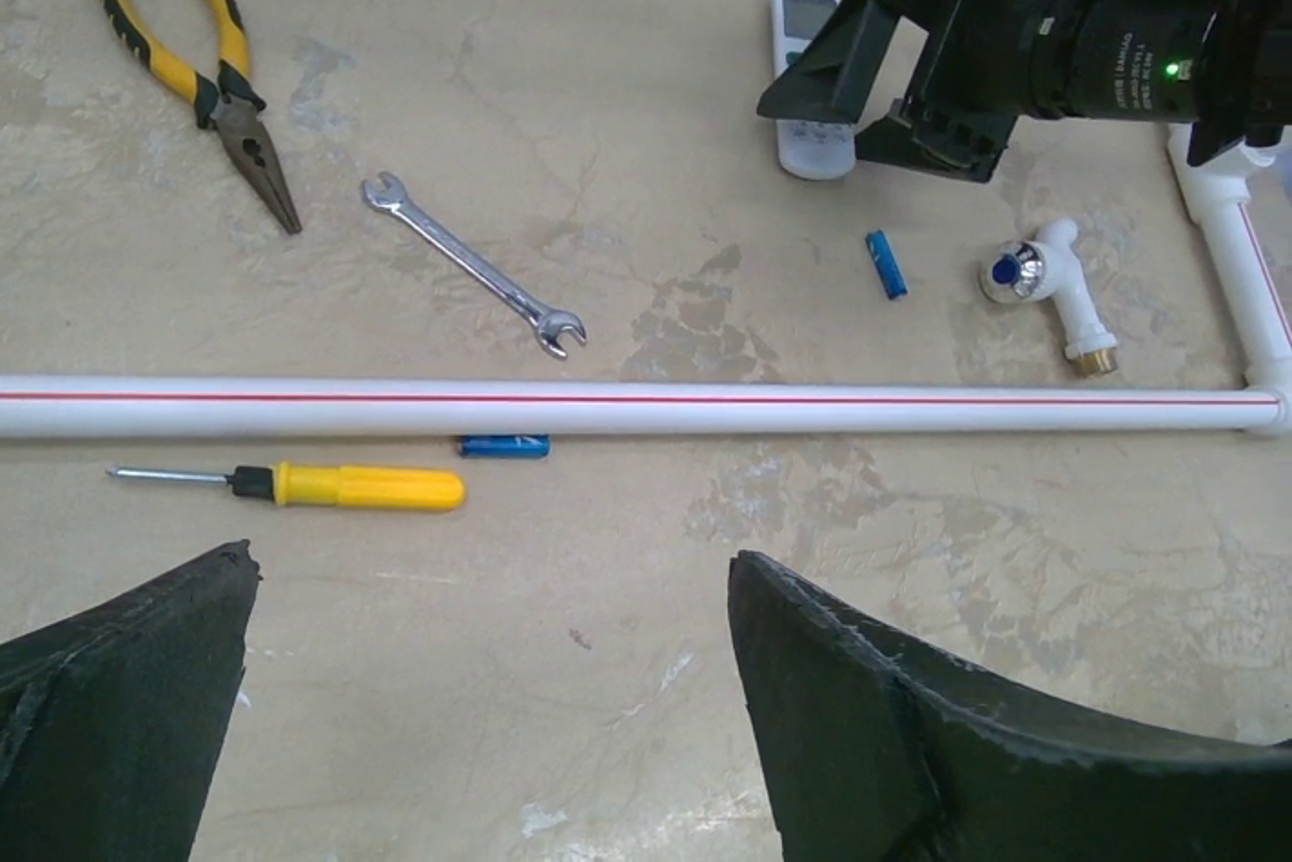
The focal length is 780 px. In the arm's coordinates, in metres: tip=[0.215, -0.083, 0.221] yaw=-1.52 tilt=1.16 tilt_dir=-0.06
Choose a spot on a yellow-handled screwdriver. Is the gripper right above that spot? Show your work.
Yellow-handled screwdriver: at (289, 485)
Spot straight below the gripper: (387, 624)
Offset right in the picture ≈ -0.046 m
Offset up in the picture ≈ 0.055 m
Picture right, in the arm's axes = (cos(yaw), sin(yaw)) = (cos(-1.52), sin(-1.52)) = (0.051, -0.999)
Picture up, in the arm's axes = (-sin(yaw), cos(yaw)) = (0.999, 0.051)
Move = offset right · picture right + offset up · picture up = -0.046 · (0.051, -0.999) + 0.055 · (0.999, 0.051) = (0.053, 0.049) m
Target = tip + move = (0.215, -0.083) + (0.053, 0.049) = (0.268, -0.034) m
Distance to move = √(0.053² + 0.049²) = 0.072 m
Lined up (within 0.02 m)? 0.072 ≥ 0.02, so no
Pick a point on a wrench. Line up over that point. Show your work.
Wrench: at (385, 195)
Spot straight below the gripper: (387, 624)
Offset right in the picture ≈ -0.014 m
Offset up in the picture ≈ 0.208 m
Picture right, in the arm's axes = (cos(yaw), sin(yaw)) = (cos(-1.52), sin(-1.52)) = (0.051, -0.999)
Picture up, in the arm's axes = (-sin(yaw), cos(yaw)) = (0.999, 0.051)
Move = offset right · picture right + offset up · picture up = -0.014 · (0.051, -0.999) + 0.208 · (0.999, 0.051) = (0.207, 0.025) m
Target = tip + move = (0.215, -0.083) + (0.207, 0.025) = (0.422, -0.058) m
Distance to move = √(0.207² + 0.025²) = 0.209 m
Lined up already (within 0.02 m)? 0.209 ≥ 0.02, so no
